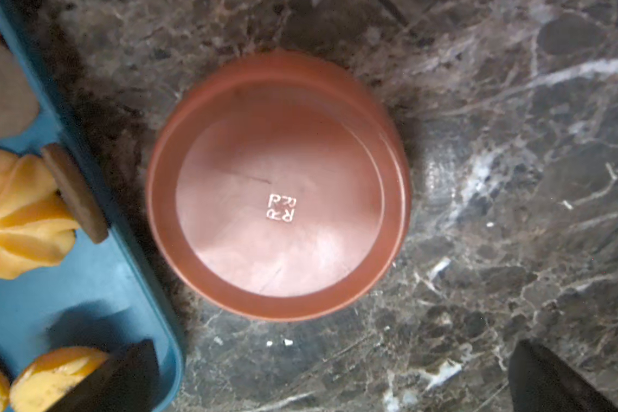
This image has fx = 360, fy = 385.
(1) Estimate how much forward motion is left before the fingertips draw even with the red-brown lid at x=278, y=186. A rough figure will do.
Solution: 3 cm
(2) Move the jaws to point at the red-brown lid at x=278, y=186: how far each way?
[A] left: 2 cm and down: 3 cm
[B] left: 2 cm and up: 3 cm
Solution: B
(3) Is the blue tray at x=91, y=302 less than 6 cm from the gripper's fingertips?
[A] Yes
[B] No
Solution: B
